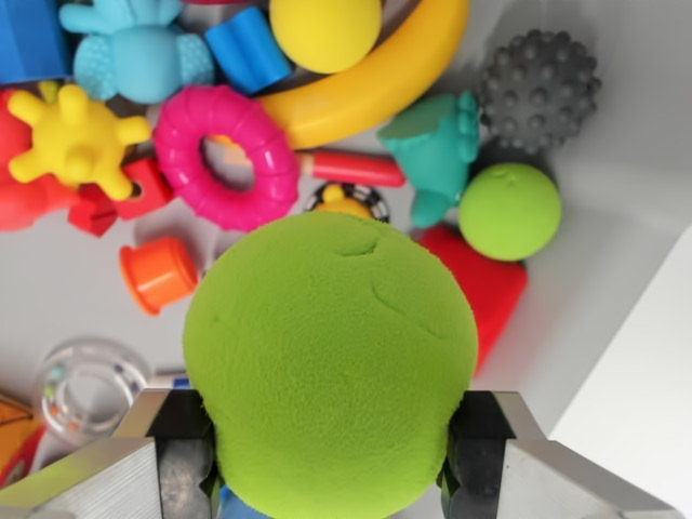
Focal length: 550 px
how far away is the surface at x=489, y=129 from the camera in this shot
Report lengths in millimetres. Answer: Roughly 329 millimetres.
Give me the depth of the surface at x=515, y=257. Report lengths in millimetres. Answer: The camera is 341 millimetres from the surface at x=515, y=257.
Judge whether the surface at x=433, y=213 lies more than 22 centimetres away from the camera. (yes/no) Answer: Yes.
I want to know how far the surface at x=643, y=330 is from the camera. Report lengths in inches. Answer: Estimated at 16.0 inches.
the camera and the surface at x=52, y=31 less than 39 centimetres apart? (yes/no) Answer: Yes.
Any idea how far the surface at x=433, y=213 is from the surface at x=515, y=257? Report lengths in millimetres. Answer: The distance is about 58 millimetres.
